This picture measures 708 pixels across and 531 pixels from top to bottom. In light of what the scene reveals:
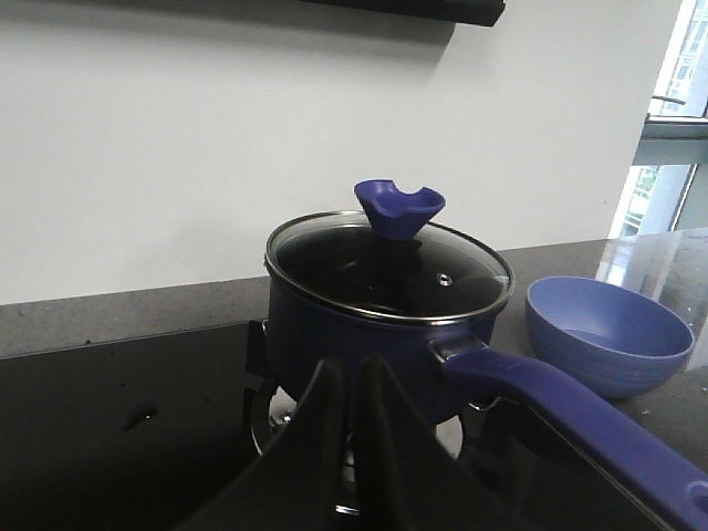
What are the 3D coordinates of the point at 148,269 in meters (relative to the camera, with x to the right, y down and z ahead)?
(-0.216, 0.027, 0.576)

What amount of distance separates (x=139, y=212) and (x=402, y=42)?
1.092 ft

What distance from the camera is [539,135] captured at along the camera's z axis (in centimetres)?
74.9

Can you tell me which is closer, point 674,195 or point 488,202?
point 488,202

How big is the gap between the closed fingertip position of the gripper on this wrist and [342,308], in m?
0.190

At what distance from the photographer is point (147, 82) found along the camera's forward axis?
1.645 ft

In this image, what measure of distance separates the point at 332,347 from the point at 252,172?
1.010ft

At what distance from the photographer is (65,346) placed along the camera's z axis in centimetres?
47.9

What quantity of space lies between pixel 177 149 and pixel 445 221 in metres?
0.363

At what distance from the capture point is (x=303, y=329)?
1.093ft

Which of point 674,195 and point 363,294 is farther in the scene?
point 674,195

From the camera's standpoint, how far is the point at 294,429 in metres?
0.082

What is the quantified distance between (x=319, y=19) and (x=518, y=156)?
0.342 meters

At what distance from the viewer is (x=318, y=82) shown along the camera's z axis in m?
0.577

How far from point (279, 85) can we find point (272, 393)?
30.6 cm

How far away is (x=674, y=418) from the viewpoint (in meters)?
0.493

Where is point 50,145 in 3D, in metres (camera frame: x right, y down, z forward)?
(-0.268, -0.086, 0.485)

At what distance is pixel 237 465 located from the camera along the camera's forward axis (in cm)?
38.5

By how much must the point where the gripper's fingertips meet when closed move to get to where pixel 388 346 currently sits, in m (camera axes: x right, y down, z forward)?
(0.020, 0.026, 0.193)

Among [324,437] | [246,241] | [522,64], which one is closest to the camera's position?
[324,437]

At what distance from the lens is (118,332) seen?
1.669ft

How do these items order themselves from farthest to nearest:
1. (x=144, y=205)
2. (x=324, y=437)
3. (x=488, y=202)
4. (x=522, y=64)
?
(x=488, y=202) → (x=522, y=64) → (x=144, y=205) → (x=324, y=437)

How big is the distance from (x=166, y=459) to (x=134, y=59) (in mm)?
339

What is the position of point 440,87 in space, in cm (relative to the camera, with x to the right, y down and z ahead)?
(10.2, -18.5, 64.9)

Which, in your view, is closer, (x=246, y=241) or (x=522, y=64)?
(x=246, y=241)

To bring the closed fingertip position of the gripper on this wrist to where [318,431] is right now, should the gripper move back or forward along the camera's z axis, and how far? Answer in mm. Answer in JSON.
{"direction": "back", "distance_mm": 34}

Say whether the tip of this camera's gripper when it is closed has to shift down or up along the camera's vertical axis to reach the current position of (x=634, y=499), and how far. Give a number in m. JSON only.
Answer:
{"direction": "down", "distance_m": 0.062}
